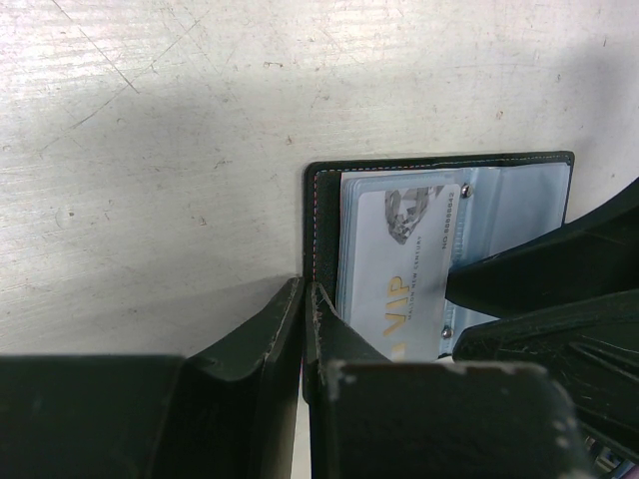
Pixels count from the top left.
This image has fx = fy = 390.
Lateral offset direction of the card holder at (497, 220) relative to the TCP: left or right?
Right.
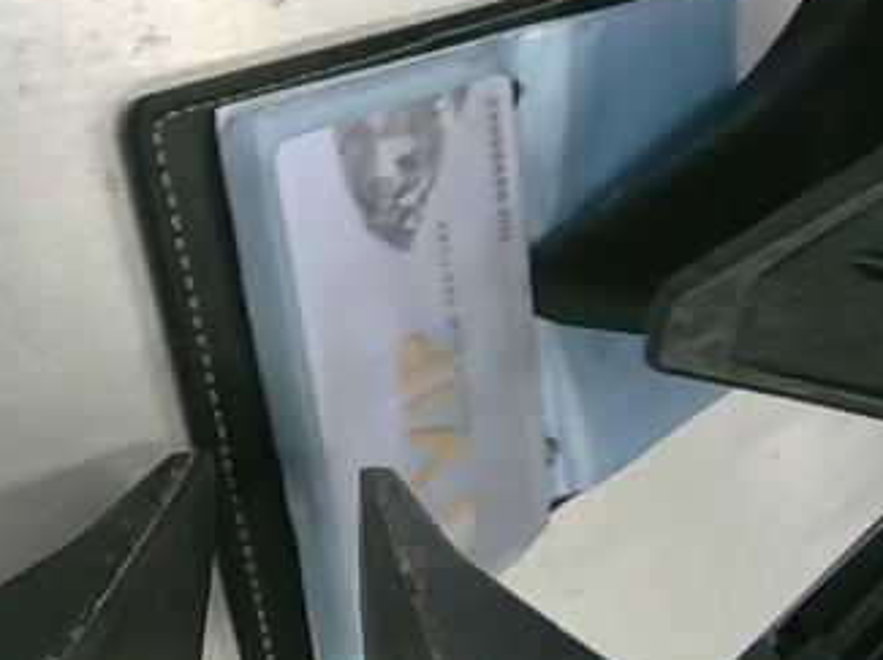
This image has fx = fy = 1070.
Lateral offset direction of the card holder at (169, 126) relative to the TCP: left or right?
Left.
